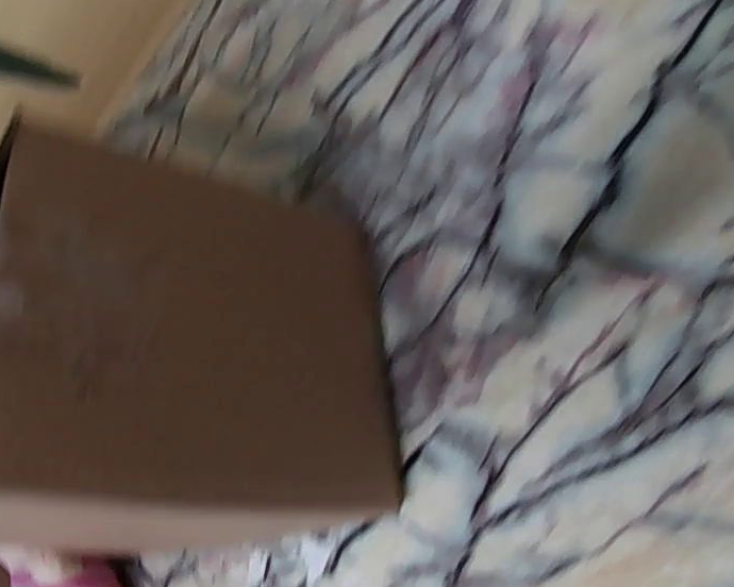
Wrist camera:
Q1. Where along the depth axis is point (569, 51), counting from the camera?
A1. 25.6cm

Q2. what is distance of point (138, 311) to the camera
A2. 22.2cm

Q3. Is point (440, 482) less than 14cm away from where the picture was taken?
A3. no

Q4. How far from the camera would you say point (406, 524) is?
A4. 27.8cm

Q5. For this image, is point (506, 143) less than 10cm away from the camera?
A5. no

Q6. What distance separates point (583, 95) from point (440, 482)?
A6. 15.6cm

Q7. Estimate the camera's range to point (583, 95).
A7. 25.0cm

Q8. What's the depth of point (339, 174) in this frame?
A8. 34.5cm

